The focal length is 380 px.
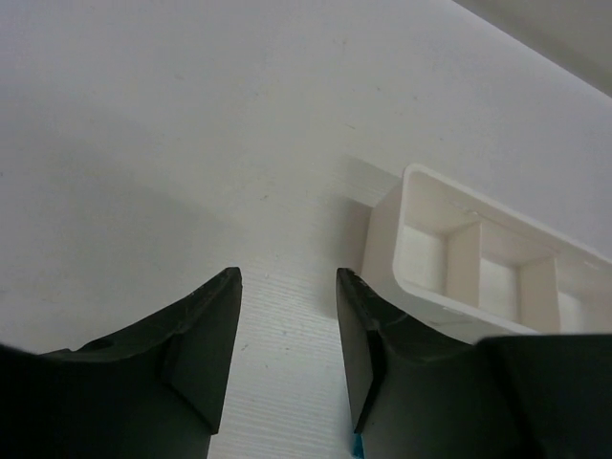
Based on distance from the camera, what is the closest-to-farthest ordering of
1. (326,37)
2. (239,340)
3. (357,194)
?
(239,340), (357,194), (326,37)

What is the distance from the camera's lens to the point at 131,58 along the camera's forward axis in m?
0.277

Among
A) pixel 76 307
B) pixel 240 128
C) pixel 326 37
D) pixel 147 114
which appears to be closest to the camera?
pixel 76 307

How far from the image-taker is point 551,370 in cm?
3.2

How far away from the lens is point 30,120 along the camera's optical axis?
0.236 metres

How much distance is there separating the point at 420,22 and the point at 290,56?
19.8 cm

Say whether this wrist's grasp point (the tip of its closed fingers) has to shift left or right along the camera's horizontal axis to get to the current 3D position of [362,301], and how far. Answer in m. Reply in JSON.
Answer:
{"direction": "right", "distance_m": 0.021}

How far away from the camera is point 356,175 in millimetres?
324

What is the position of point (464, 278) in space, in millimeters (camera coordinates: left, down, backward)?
(-124, 35, -296)

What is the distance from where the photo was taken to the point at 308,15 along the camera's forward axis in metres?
0.366

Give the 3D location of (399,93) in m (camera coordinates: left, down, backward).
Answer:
(-0.093, -0.145, -0.381)

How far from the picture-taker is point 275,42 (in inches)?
13.31

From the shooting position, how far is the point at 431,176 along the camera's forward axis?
0.889 feet

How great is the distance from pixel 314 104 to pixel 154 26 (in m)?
0.142

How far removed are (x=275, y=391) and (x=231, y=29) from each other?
296 mm

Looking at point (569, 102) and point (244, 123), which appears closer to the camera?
point (244, 123)

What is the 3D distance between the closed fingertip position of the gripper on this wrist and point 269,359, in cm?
11.8

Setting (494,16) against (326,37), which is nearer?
(326,37)

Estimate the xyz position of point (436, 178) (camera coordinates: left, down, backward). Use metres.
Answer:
(-0.093, -0.041, -0.272)

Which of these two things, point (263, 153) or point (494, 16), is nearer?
point (263, 153)

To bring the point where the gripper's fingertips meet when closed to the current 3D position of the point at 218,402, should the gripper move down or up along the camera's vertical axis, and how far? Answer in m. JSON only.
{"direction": "down", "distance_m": 0.035}

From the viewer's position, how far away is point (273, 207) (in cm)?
28.3

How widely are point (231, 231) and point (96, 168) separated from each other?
0.096 meters

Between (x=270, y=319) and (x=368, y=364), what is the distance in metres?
0.175

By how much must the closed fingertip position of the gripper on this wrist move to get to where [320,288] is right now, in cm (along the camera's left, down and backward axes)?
(-1.5, 2.3, -12.7)

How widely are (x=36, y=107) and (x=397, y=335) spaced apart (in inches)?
10.72

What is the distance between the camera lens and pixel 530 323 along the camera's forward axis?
327mm
